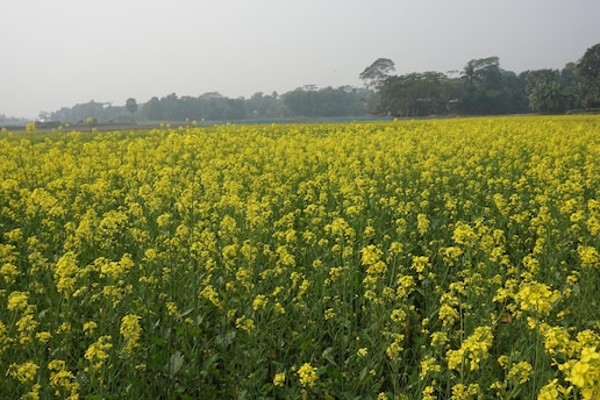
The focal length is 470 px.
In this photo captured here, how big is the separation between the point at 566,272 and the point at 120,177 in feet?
24.1

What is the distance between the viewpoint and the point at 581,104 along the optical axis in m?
52.6

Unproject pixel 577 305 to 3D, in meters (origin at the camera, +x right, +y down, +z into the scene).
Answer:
(2.23, 0.85, 3.68)

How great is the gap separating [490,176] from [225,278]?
5.83m

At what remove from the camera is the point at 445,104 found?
6512cm

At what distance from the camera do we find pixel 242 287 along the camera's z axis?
3.83 meters

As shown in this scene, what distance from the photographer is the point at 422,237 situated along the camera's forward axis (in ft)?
18.4

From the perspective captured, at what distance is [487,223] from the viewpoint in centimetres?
588

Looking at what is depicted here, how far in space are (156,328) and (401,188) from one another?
4.68m

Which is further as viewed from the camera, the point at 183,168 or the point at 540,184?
the point at 183,168

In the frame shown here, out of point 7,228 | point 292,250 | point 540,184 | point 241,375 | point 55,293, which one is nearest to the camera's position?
point 241,375

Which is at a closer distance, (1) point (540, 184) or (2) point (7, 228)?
(2) point (7, 228)

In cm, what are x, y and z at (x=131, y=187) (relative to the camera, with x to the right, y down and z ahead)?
(-239, -17, 672)

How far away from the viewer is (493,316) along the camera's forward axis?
3.14 m

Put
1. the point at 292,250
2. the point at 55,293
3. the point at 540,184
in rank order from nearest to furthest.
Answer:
the point at 55,293
the point at 292,250
the point at 540,184

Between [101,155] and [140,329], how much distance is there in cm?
925

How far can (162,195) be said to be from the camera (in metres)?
6.54

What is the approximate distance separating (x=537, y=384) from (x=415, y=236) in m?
3.00

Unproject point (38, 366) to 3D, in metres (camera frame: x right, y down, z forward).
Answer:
(-1.36, 0.87, 2.48)

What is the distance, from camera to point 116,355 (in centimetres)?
286

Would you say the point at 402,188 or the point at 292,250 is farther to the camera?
the point at 402,188

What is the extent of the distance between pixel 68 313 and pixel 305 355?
1.55 meters

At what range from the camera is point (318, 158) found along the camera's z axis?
10247 mm
